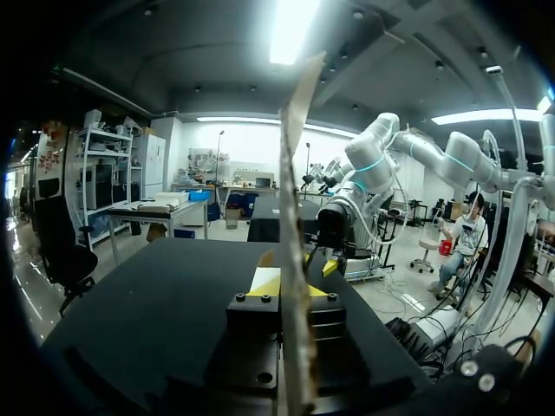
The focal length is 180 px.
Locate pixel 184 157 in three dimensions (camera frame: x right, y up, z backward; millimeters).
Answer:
(-2626, 1483, -4047)

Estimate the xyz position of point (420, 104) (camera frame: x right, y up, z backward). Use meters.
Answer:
(3.122, 2.556, -2.773)

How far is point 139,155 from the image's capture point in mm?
2543

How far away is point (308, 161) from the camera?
4.221m

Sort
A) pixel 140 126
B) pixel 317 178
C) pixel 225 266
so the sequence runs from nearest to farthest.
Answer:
pixel 225 266 → pixel 317 178 → pixel 140 126

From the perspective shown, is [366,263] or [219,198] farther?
[219,198]

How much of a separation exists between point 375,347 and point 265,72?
409.9cm

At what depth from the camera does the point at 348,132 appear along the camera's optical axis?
4.365m

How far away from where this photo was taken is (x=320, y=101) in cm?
361.0

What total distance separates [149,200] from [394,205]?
5.120 m

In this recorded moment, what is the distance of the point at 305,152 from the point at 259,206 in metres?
3.123

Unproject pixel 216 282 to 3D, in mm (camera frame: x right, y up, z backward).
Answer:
(-178, -177, -423)

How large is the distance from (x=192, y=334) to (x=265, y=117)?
4.514 m

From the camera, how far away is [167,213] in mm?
1139

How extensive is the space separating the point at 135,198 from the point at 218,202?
1929 millimetres

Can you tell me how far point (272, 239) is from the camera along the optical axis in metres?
1.194

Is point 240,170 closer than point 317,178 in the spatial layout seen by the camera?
No

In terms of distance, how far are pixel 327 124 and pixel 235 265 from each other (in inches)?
180.36

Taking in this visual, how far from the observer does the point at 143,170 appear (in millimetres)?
2648

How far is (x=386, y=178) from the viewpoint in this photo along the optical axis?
0.480 m

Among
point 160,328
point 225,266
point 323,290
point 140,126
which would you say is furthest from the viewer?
point 140,126

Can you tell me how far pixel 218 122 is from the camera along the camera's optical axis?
4057 millimetres
